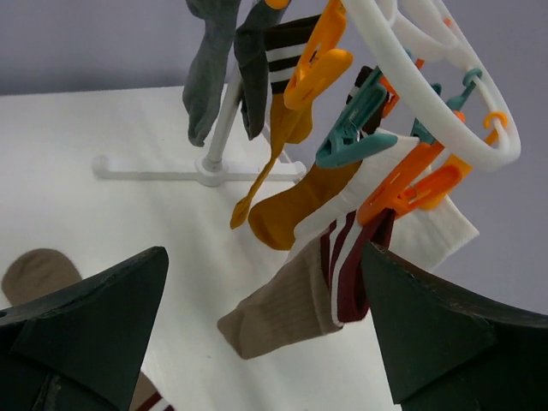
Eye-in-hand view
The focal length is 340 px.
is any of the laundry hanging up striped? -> Yes, some of the hanging laundry has stripes.
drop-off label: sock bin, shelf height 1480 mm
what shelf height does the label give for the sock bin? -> The label gives a shelf height of 1480 mm.
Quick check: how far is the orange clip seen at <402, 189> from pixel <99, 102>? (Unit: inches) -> 25
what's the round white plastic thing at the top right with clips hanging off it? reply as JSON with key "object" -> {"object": "drying rack"}
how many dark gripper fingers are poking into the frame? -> two fingers
